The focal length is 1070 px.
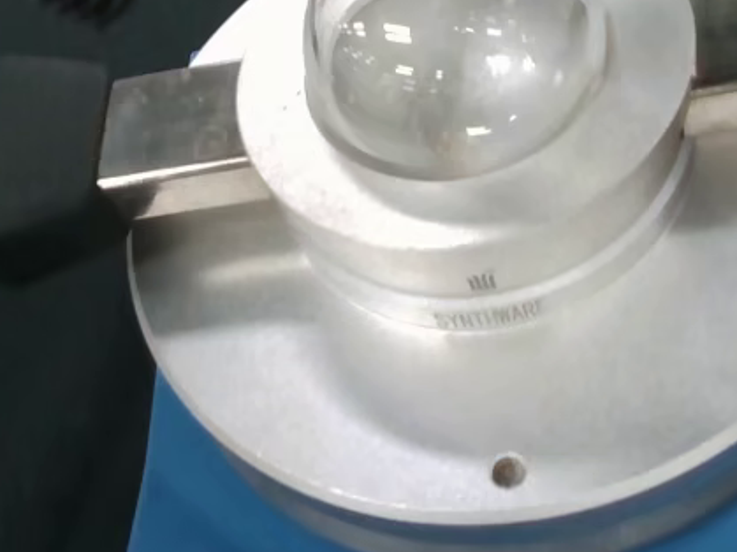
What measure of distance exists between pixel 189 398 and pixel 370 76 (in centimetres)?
6.9

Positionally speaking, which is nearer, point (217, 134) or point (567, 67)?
point (567, 67)

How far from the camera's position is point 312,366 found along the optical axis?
198 millimetres

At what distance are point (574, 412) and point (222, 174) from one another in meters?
0.080

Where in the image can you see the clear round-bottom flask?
(451, 43)

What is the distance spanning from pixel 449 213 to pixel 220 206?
0.209 feet

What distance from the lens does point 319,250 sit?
19.5 centimetres

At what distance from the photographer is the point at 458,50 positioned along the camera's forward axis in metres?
0.174

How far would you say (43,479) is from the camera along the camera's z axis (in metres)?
0.292

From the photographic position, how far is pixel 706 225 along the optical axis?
18.8 centimetres

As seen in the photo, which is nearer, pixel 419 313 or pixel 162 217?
pixel 419 313

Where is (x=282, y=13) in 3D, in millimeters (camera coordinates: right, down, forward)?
(-17, -51, 212)

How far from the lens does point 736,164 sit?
0.191 meters

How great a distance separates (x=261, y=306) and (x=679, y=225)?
8.0 centimetres

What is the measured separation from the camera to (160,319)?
0.213m

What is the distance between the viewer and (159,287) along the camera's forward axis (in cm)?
21.7

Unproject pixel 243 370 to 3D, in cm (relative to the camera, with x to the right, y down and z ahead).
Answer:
(-2.3, 1.8, 20.2)

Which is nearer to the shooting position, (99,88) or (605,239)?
(605,239)

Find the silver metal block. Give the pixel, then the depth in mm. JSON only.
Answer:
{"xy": [565, 378], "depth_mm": 183}
